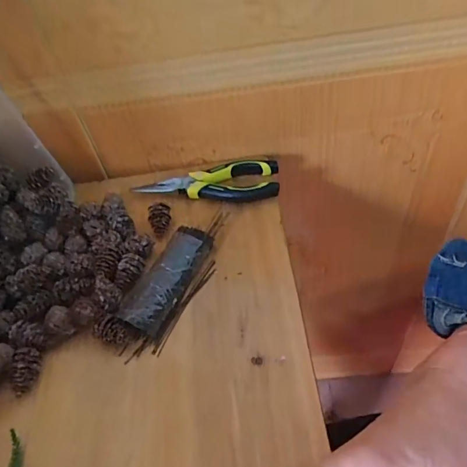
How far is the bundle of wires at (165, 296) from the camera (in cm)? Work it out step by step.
Edge pixels: (225, 212), (124, 363)
Actual span across the line of sight ~ 16.1 cm
Span in the image = sqrt((225 - 124)**2 + (363 - 212)**2) = 182 px
Focal length ~ 400 px
Depth = focal length * actual span / span in the image = 400 * 16.1 / 182 = 35.4 cm
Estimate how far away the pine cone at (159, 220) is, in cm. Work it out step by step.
Edge pixels: (159, 202), (159, 238)
Actual span across the line of sight ~ 3.7 cm
Span in the image = 238 - 202 = 36 px
Depth = focal length * actual span / span in the image = 400 * 3.7 / 36 = 41.1 cm
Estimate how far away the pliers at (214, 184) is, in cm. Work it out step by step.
Edge pixels: (132, 189), (279, 189)
Actual span across the line of sight ~ 15.9 cm
Span in the image = 279 - 132 = 147 px
Depth = focal length * actual span / span in the image = 400 * 15.9 / 147 = 43.3 cm
